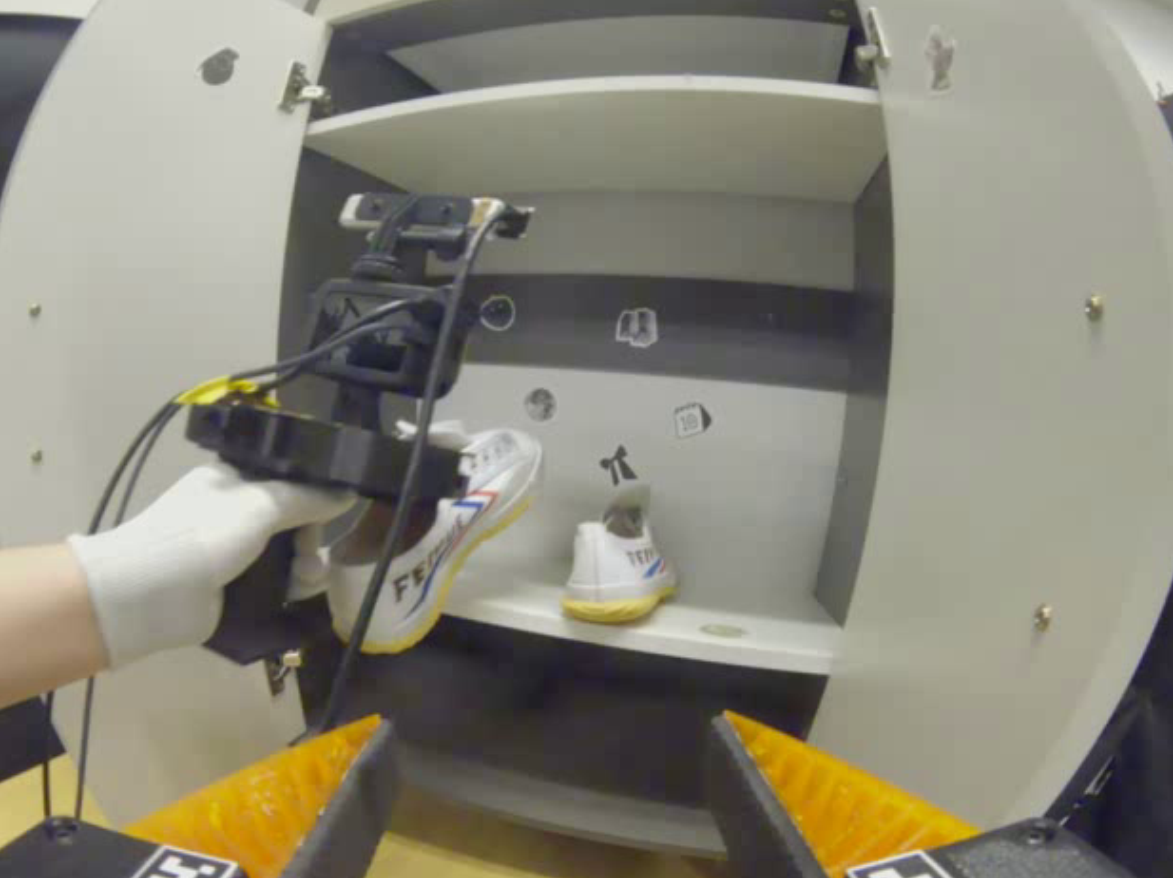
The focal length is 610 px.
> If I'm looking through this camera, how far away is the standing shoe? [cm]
Around 43.5 cm.
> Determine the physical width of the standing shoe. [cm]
Around 7.2 cm.
